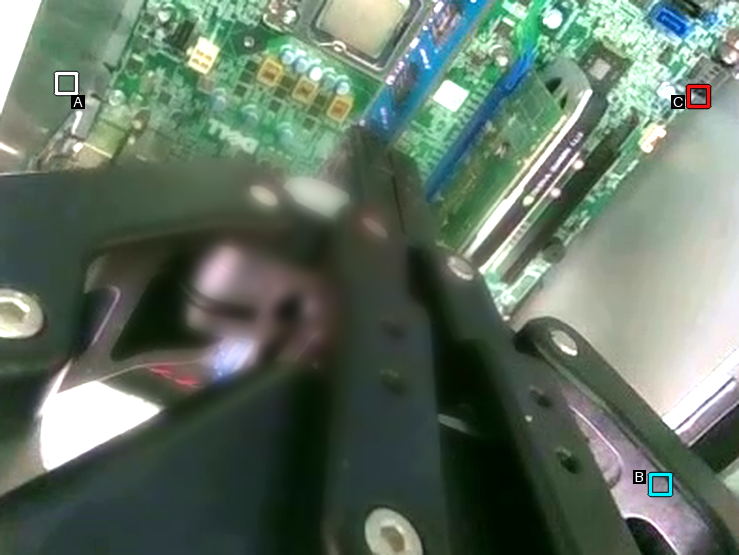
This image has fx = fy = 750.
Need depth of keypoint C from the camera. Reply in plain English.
Its depth is about 34.9 centimetres.
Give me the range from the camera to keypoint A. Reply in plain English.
Roughly 28.2 centimetres from the viewpoint.
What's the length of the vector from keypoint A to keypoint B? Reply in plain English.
About 25.8 centimetres apart.
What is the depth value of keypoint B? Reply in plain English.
Somewhere near 10.8 centimetres.
